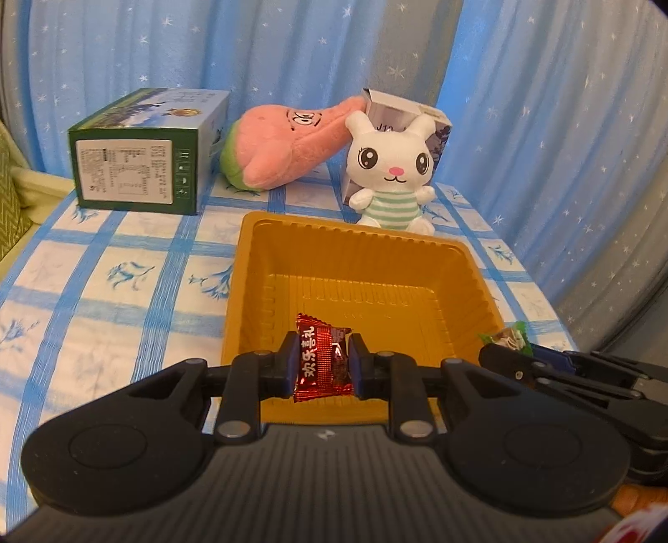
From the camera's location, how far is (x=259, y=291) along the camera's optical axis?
1.004 ft

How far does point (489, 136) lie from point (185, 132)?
0.650 metres

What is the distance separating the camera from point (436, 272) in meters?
0.379

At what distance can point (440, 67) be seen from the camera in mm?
524

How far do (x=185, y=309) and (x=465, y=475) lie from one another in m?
0.303

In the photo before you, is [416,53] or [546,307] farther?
[416,53]

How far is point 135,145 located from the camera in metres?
0.323

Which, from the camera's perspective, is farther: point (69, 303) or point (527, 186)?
point (527, 186)

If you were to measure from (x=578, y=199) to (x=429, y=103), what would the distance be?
0.544 metres

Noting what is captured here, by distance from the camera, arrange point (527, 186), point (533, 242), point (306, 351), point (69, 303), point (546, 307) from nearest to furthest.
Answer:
point (306, 351) → point (69, 303) → point (546, 307) → point (527, 186) → point (533, 242)

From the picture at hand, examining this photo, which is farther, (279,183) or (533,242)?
(533,242)

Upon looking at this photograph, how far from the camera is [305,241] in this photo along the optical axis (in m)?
0.336

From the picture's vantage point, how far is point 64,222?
330 millimetres

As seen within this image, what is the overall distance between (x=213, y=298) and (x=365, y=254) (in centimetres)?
17.5

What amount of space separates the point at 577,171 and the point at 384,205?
0.595 metres

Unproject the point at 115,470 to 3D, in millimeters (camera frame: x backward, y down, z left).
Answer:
(-39, 39, 40)

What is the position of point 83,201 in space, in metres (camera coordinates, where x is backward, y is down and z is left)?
(-0.353, -0.094, 0.360)

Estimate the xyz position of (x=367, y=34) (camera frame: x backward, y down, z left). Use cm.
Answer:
(-50.0, -46.5, -8.4)

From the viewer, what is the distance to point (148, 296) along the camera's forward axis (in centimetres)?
29.2

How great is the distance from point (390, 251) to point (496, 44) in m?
0.578

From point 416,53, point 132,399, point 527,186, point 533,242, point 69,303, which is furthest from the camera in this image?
point 533,242

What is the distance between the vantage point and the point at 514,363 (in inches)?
6.18

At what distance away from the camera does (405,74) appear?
1.708 feet
